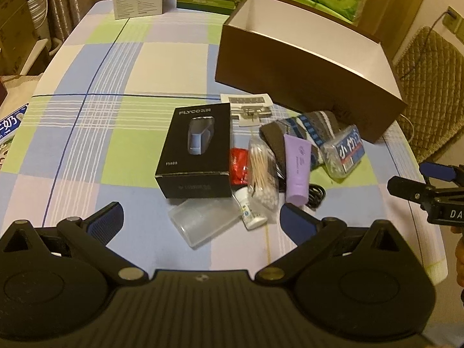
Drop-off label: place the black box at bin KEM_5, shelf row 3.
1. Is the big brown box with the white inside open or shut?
The big brown box is open.
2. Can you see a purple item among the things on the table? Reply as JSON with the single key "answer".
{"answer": "yes"}
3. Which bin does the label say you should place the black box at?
Bin KEM_5
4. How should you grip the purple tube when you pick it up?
Gently, without squeezing it hard
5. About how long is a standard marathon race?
A marathon is about 42 kilometres long.
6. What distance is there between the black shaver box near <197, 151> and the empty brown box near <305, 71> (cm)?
Close to 22.3 centimeters.
